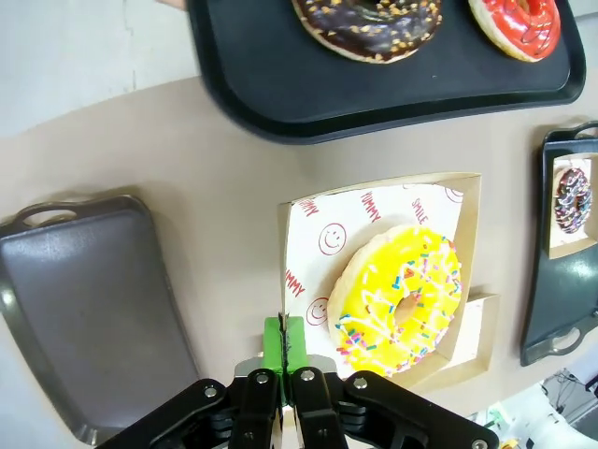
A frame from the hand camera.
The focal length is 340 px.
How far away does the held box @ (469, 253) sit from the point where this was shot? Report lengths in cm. 20.3
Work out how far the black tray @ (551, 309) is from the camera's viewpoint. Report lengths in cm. 45.2
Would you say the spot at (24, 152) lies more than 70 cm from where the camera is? no
